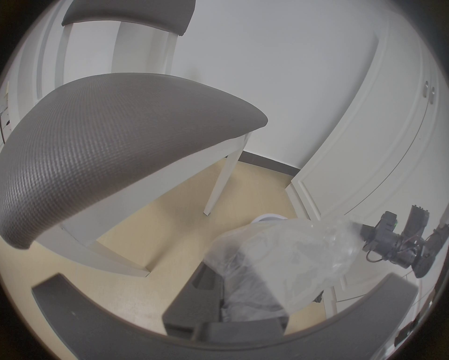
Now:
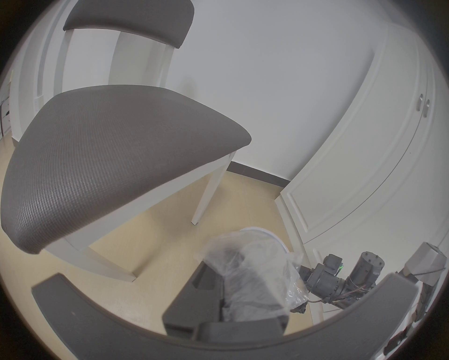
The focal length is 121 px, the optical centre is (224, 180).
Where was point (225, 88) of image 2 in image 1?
[231, 75]
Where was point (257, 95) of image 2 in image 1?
[265, 81]
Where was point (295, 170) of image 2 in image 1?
[305, 158]
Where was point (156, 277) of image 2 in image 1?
[170, 270]
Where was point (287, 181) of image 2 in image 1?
[298, 170]
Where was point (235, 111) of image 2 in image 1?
[242, 98]
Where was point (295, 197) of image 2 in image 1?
[306, 185]
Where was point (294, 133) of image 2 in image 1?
[303, 120]
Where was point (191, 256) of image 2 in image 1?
[205, 247]
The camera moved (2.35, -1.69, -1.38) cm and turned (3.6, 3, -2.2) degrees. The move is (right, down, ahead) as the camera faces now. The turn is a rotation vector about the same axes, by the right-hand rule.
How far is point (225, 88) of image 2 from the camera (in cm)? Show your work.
In image 1: (231, 75)
Lens distortion: too large to triangulate
Depth: about 54.7 cm
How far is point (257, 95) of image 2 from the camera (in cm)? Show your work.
In image 1: (265, 81)
Lens distortion: too large to triangulate
Depth: about 57.8 cm
